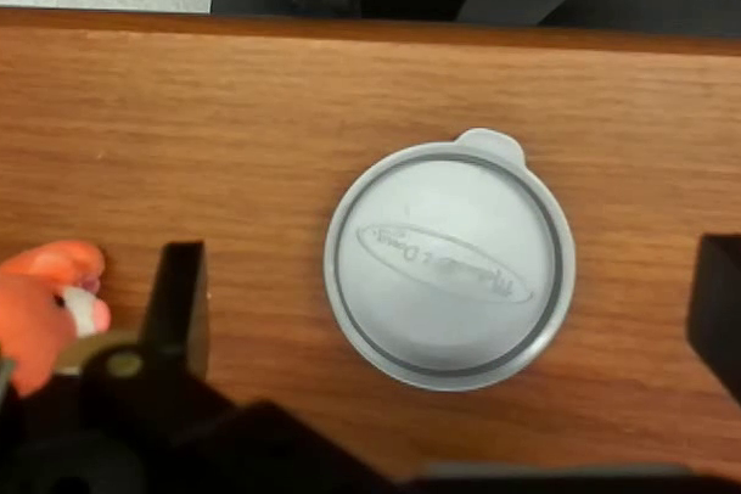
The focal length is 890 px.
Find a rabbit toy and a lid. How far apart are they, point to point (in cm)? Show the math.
Rabbit toy: pixel (24, 314), depth: about 20.4 cm
Lid: pixel (444, 346), depth: about 25.0 cm
Offset in the image plane: about 10.5 cm
Depth offset = 25.0 - 20.4 = 4.6 cm
Total distance = sqrt(offset in the image plane^2 + depth offset^2) = sqrt(10.5^2 + 4.6^2) = 11.5 cm
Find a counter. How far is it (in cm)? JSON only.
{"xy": [197, 102], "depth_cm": 26.1}
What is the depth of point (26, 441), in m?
0.108
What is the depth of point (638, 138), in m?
0.250
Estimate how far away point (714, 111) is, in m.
0.248
